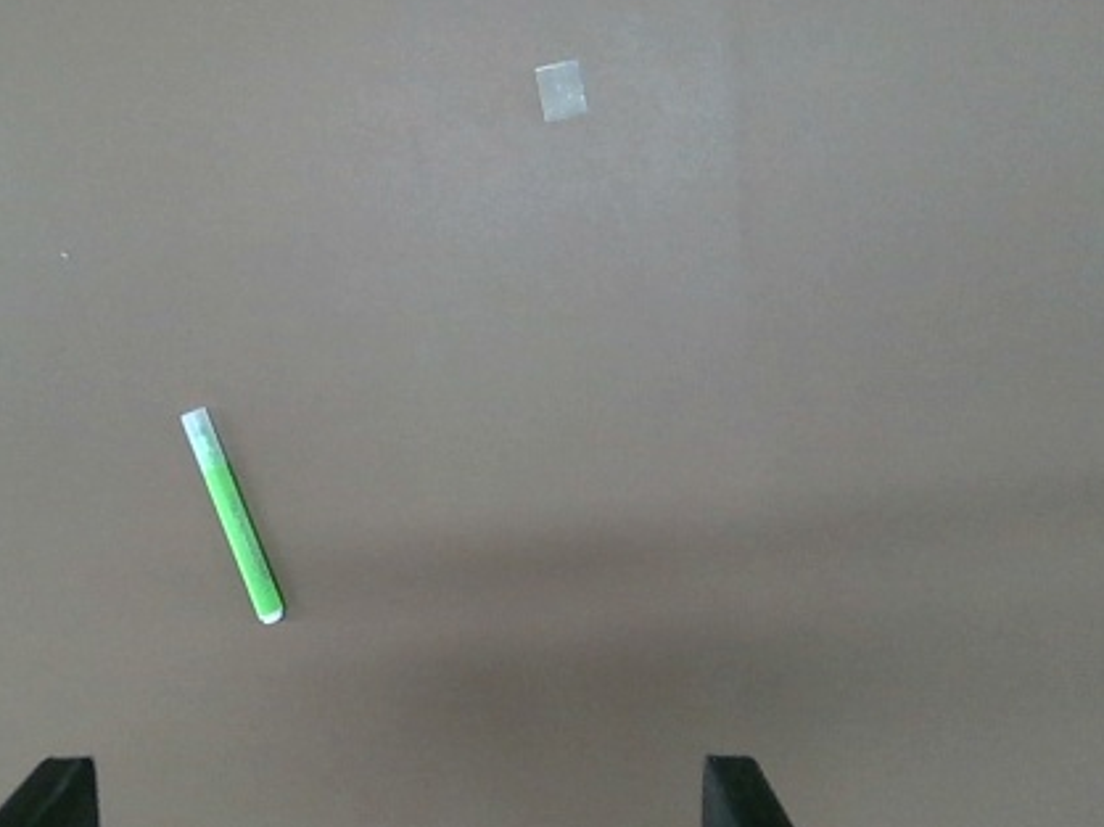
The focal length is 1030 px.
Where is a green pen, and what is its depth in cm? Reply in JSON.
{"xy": [199, 426], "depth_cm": 59.7}
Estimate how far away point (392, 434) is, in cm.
58.8
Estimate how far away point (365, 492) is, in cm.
59.3
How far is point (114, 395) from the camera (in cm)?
60.5
